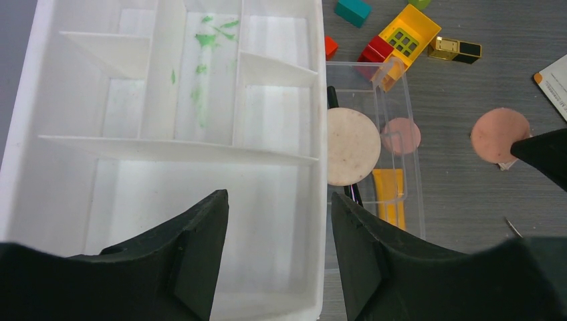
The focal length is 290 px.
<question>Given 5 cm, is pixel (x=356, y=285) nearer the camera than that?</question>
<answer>Nope.</answer>
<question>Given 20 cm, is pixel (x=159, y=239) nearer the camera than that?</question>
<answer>Yep.</answer>
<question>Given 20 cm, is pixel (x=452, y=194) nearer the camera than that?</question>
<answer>Nope.</answer>
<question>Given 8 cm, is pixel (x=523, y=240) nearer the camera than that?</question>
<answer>Yep.</answer>
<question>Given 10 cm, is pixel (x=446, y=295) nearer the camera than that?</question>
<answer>Yep.</answer>
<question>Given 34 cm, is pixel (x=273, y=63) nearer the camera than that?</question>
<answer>Yep.</answer>
